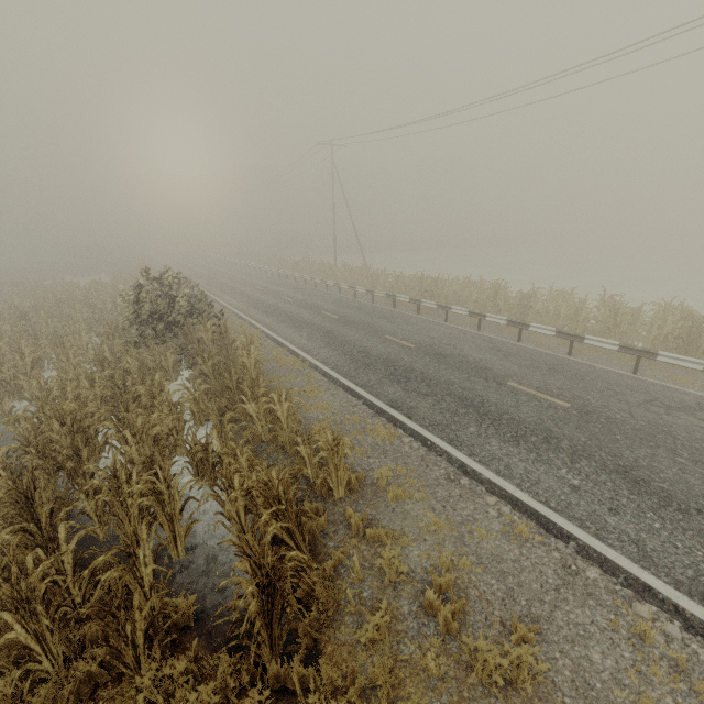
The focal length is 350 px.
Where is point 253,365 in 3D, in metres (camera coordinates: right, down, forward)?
(-3.05, 0.43, 10.91)

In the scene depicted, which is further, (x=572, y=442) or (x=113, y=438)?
(x=572, y=442)

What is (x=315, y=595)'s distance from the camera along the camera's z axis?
15.4ft

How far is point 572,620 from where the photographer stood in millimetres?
4496

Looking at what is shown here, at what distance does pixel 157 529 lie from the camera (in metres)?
6.50

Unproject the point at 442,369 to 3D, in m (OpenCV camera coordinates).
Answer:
(2.96, 0.56, 11.49)

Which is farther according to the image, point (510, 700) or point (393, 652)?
point (393, 652)

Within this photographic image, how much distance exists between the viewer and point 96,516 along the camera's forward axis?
19.9 feet

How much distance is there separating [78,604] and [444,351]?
37.5 ft

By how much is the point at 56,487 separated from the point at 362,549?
6659 mm

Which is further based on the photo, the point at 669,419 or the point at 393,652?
the point at 669,419

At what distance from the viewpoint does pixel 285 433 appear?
774cm

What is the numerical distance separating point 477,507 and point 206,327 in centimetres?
1090

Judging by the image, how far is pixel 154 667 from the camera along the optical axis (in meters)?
3.95

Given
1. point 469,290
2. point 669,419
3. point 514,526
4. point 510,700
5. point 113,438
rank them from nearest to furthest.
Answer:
point 510,700, point 514,526, point 113,438, point 669,419, point 469,290

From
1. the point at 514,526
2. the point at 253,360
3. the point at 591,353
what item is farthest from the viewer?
the point at 591,353

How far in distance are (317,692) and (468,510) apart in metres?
3.55

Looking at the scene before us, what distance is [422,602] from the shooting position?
4.67 m

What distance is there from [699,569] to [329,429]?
680 centimetres

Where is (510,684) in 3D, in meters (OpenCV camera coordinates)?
(1.77, 3.70, 3.91)

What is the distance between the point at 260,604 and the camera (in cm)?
393

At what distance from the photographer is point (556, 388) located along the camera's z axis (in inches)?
388

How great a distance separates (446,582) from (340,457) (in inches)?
97.6
